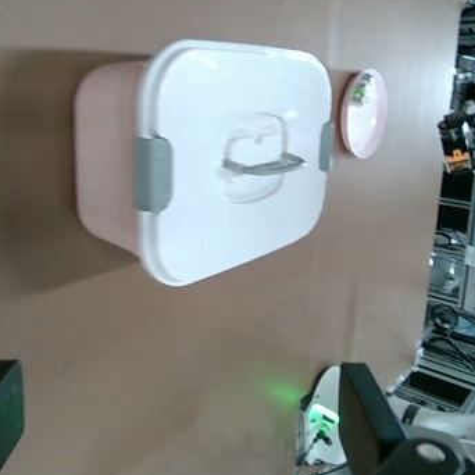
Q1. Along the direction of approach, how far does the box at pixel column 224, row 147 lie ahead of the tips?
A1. Roughly 39.0 cm ahead of the tips.

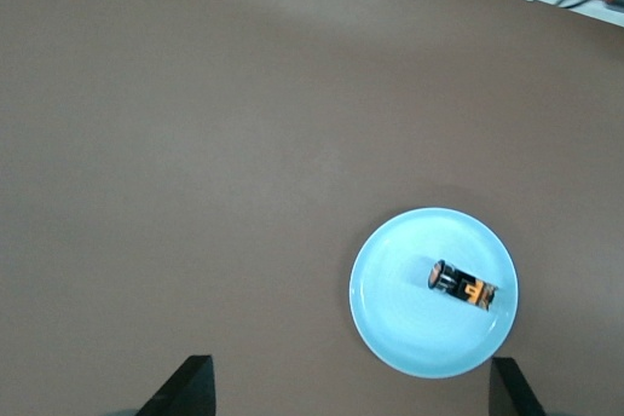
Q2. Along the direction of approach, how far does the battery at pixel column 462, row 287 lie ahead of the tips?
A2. Roughly 32.8 cm ahead of the tips.

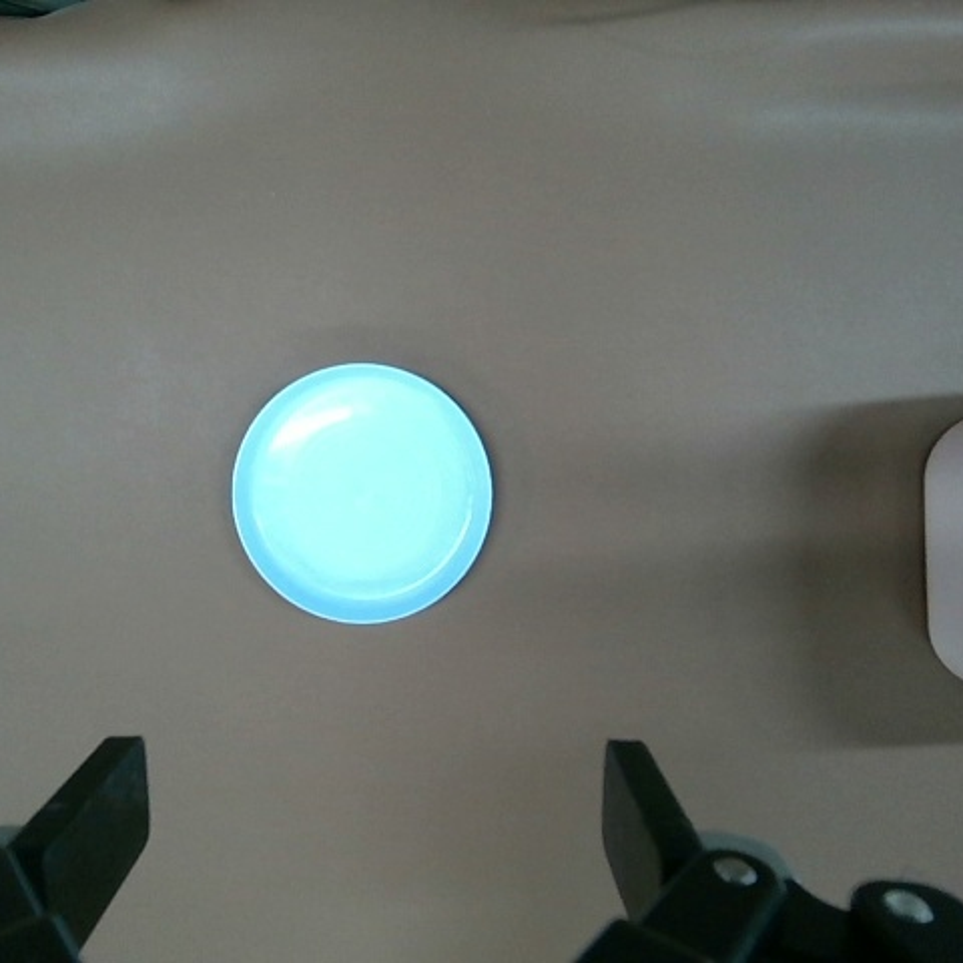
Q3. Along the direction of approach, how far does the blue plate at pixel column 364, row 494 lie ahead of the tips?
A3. Roughly 40.4 cm ahead of the tips.

